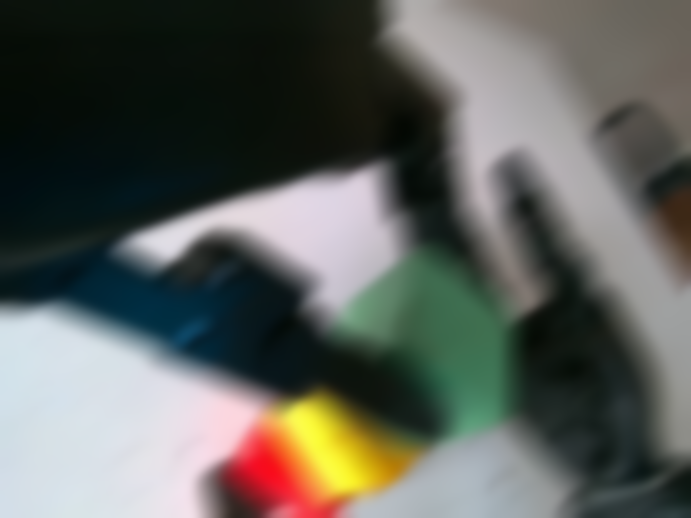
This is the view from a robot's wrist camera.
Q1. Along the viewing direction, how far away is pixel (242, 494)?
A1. 219 mm

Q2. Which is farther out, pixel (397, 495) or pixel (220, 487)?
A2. pixel (397, 495)

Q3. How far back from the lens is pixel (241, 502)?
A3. 218 mm

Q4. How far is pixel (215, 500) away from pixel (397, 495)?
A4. 102 mm

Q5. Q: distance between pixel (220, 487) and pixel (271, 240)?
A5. 146 mm

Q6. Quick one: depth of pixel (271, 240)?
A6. 298 mm

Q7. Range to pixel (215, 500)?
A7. 214 mm

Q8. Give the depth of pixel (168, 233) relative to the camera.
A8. 265 mm

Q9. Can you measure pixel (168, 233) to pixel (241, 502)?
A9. 149 mm

